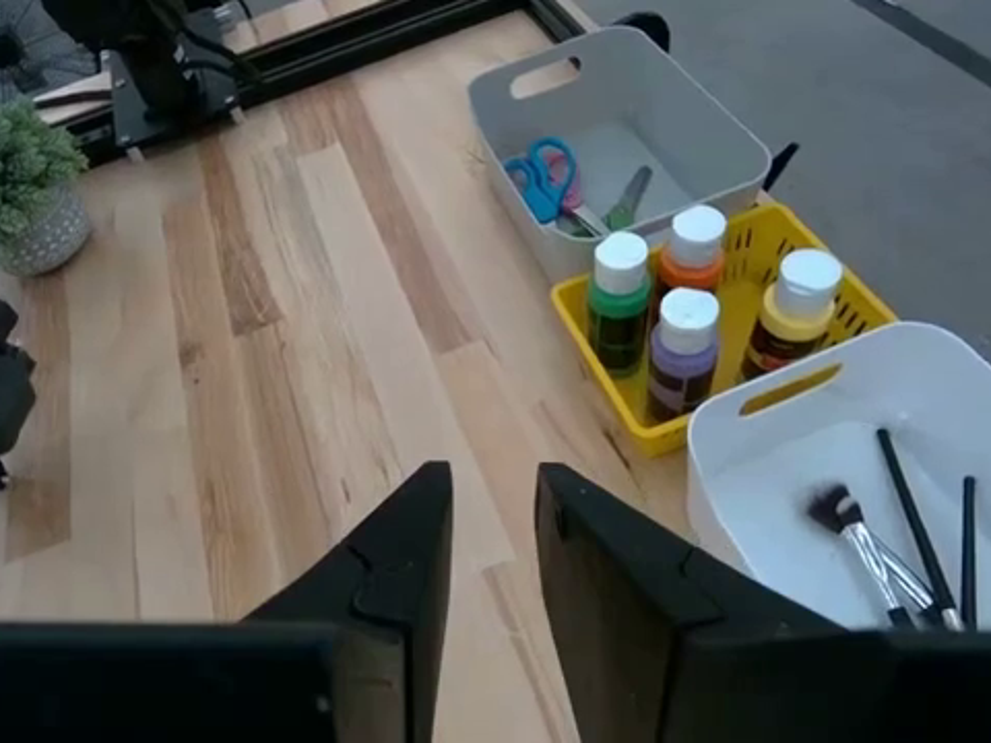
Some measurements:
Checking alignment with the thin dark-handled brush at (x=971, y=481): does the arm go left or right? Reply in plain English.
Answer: The lateral correction needed for the thin dark-handled brush at (x=971, y=481) is to the right.
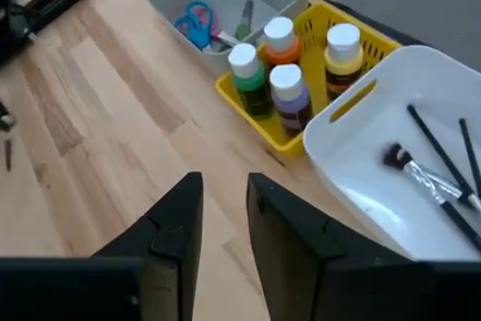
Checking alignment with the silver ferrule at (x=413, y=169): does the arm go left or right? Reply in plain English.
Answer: The lateral correction needed for the silver ferrule at (x=413, y=169) is to the right.
